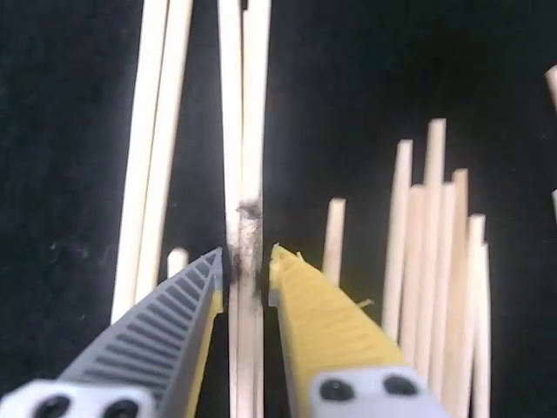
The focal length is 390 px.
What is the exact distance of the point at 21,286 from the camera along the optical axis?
120mm

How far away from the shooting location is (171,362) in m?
0.083

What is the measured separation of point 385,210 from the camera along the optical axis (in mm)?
141

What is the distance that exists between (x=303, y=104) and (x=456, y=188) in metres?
0.066

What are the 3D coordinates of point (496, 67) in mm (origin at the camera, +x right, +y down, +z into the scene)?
(78, -51, 141)

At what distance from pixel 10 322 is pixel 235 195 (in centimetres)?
7.9

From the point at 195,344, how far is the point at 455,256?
0.344 feet

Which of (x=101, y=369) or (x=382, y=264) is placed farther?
(x=382, y=264)

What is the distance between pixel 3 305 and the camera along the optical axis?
12.0 centimetres

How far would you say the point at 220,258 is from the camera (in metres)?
0.121

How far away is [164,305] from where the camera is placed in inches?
3.92

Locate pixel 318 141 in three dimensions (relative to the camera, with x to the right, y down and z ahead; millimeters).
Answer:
(14, -22, 131)

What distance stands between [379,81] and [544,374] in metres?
0.152

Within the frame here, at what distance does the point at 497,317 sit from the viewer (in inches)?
6.39

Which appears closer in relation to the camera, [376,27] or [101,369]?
[101,369]

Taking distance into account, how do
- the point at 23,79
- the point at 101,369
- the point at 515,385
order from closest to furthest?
1. the point at 101,369
2. the point at 23,79
3. the point at 515,385

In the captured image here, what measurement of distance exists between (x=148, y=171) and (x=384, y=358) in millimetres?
85

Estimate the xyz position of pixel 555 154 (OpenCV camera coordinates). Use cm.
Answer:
(11.1, -2.1, 15.7)

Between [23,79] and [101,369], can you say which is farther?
[23,79]

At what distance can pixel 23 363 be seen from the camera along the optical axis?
0.407 feet

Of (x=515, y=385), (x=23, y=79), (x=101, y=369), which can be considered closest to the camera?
(x=101, y=369)

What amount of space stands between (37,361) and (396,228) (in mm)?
128

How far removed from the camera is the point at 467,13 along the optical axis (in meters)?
0.134
